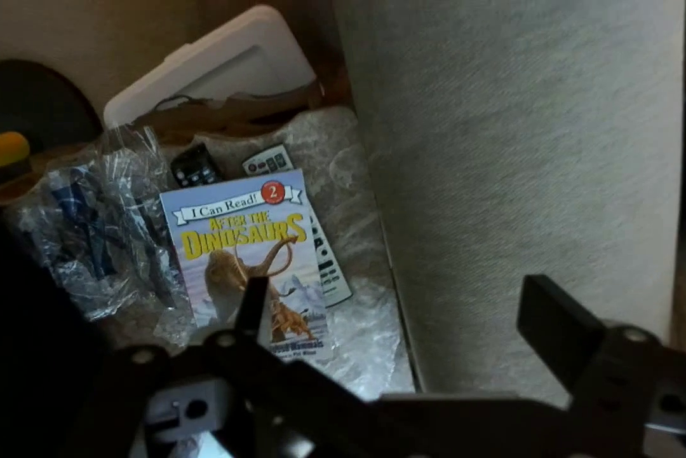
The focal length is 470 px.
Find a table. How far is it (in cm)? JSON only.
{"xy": [360, 247], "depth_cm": 54.5}
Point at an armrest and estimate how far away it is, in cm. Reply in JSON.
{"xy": [511, 159], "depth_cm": 35.5}
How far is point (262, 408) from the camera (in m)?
0.092
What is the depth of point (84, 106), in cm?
104.1
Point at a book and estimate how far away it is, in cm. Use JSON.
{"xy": [248, 254], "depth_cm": 52.0}
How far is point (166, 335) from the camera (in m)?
0.585
